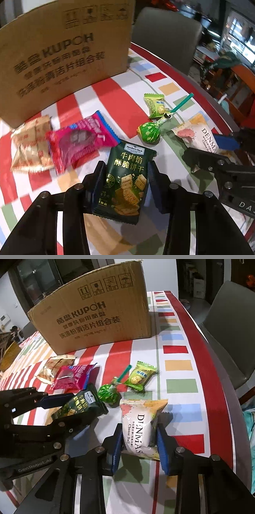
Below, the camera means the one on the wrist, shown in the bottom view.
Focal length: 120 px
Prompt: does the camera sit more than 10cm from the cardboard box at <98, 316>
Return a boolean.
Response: true

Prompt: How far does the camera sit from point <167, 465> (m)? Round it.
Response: 0.06m

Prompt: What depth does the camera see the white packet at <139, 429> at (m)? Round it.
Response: 0.09m

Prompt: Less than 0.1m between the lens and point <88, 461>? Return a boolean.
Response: true

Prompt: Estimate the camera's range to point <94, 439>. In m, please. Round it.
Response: 0.13m

